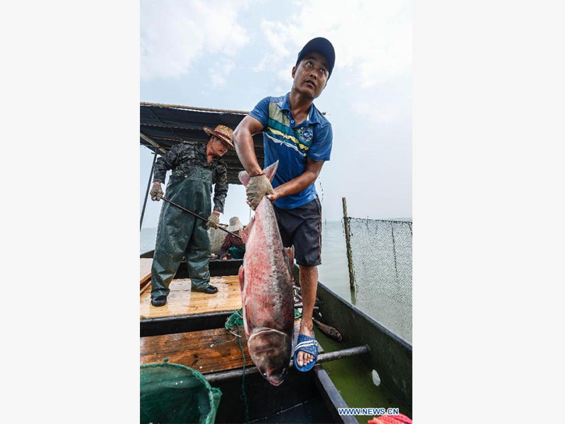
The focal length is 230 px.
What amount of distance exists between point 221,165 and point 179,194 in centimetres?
98

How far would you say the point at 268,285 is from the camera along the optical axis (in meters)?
1.79

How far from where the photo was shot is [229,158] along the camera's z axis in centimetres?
665

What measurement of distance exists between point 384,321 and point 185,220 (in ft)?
23.1

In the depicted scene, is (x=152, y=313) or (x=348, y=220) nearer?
(x=152, y=313)

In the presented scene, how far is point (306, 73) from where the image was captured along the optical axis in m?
2.11

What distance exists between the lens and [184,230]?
3.85 metres

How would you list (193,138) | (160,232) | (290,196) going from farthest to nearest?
(193,138) → (160,232) → (290,196)

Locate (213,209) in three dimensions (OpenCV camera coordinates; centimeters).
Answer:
(-129, -4, 424)

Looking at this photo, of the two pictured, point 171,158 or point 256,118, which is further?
point 171,158

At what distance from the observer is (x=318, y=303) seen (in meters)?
4.31

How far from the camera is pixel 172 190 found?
3.96 meters

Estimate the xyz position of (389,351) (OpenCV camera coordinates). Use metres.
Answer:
(1.07, 1.40, 2.31)

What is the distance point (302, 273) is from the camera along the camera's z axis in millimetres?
2415

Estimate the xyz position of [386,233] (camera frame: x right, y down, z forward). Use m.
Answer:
(3.21, 0.66, 7.09)

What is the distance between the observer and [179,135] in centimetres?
551

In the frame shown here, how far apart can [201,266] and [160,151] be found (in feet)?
12.9

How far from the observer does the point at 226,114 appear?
444cm

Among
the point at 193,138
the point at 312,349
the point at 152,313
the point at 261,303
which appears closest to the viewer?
the point at 261,303

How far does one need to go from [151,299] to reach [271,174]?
2882mm

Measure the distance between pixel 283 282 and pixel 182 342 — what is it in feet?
4.91

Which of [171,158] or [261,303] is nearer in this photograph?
[261,303]

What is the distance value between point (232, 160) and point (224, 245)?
311cm
